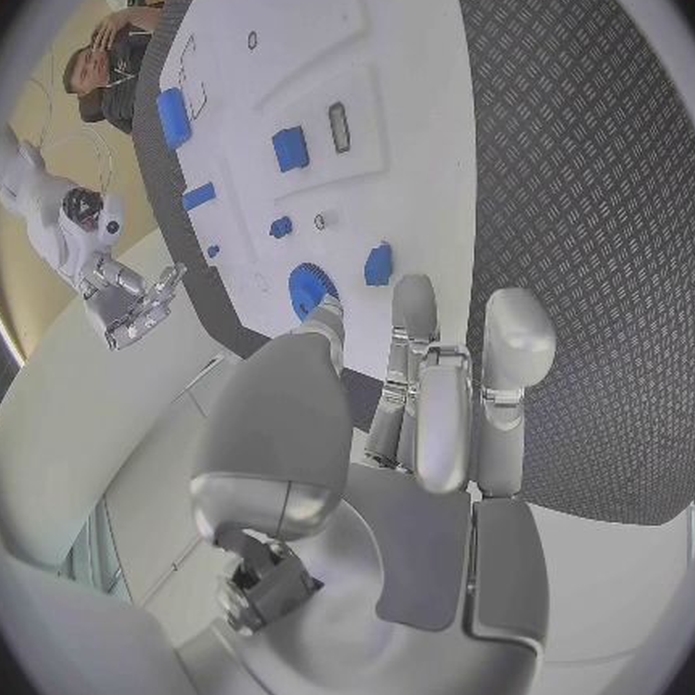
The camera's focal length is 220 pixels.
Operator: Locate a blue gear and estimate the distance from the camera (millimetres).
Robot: (312,291), 199 millimetres
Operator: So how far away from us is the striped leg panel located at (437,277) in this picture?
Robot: not in frame
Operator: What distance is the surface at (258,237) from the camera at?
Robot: 221 millimetres
